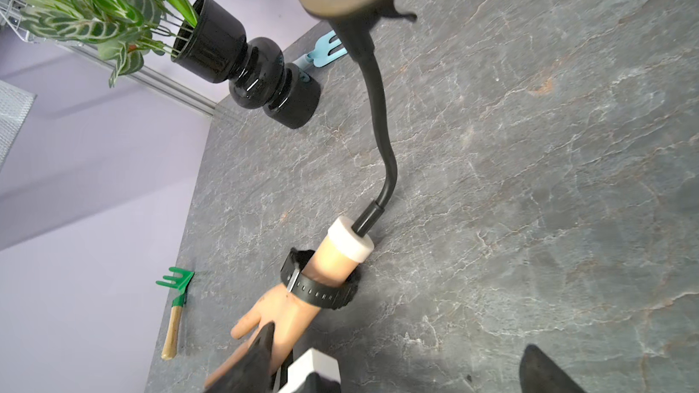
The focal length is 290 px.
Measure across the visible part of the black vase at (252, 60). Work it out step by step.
Real size ≈ 9.4 cm
Edges: (230, 93), (267, 38)
Size in pixels = sqrt((267 - 230)^2 + (93 - 38)^2) = 66 px
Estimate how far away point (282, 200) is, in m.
0.464
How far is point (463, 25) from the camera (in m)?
0.337
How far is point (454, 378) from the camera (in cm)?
23.9
